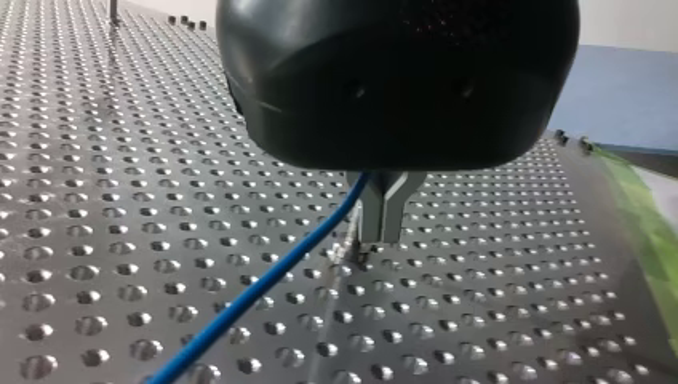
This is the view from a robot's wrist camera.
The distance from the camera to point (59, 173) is 233 mm.
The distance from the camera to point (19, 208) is 200 mm.
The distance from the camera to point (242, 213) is 246 mm.
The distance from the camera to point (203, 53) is 533 mm.
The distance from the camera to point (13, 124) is 269 mm.
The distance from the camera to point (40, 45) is 413 mm.
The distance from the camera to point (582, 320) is 227 mm.
